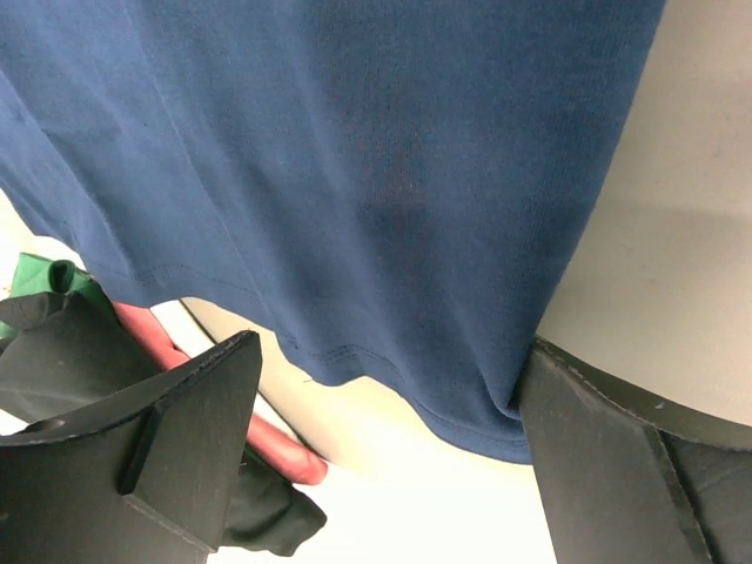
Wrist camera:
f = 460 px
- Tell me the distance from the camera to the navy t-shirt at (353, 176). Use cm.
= 12.3
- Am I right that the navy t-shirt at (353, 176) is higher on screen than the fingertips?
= yes
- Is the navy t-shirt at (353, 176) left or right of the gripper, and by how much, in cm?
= left by 0.9
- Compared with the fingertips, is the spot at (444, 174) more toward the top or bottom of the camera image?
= top
